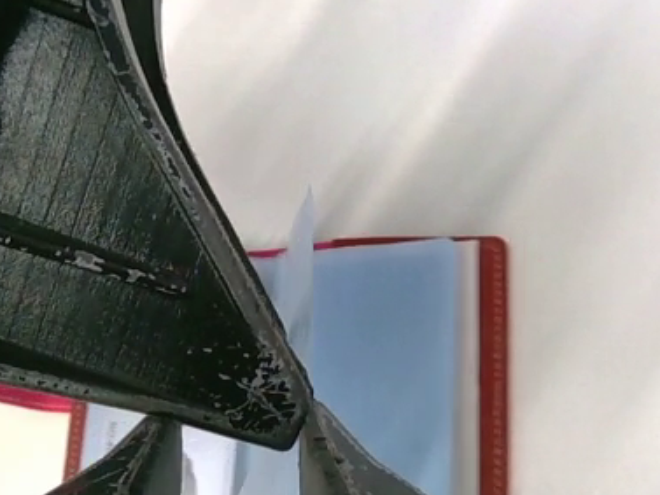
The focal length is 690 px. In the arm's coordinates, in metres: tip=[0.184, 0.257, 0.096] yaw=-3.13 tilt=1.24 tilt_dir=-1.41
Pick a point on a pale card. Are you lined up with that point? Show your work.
Pale card: at (214, 473)
Going straight down, the gripper lands at: (240, 417)
Error right in the picture ≈ -0.044 m
Error up in the picture ≈ 0.000 m
Picture right, in the arm's axes = (cos(yaw), sin(yaw)) = (cos(-3.13), sin(-3.13)) = (-1.000, -0.012)
Picture up, in the arm's axes = (-sin(yaw), cos(yaw)) = (0.012, -1.000)
Move = error right × picture right + error up × picture up = -0.044 × (-1.000, -0.012) + 0.000 × (0.012, -1.000) = (0.044, 0.001) m
Target = tip + move = (0.184, 0.257) + (0.044, 0.001) = (0.228, 0.258) m
Length of the move = √(0.044² + 0.001²) = 0.044 m
Lined up (within 0.02 m)? 0.044 ≥ 0.02, so no
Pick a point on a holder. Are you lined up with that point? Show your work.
Holder: at (398, 354)
Going straight down, the gripper lands at: (240, 417)
Error right in the picture ≈ 0.022 m
Error up in the picture ≈ 0.034 m
Picture right, in the arm's axes = (cos(yaw), sin(yaw)) = (cos(-3.13), sin(-3.13)) = (-1.000, -0.012)
Picture up, in the arm's axes = (-sin(yaw), cos(yaw)) = (0.012, -1.000)
Move = error right × picture right + error up × picture up = 0.022 × (-1.000, -0.012) + 0.034 × (0.012, -1.000) = (-0.022, -0.034) m
Target = tip + move = (0.184, 0.257) + (-0.022, -0.034) = (0.162, 0.223) m
Length of the move = √((-0.022)² + (-0.034)²) = 0.040 m
Lined up (within 0.02 m)? 0.040 ≥ 0.02, so no
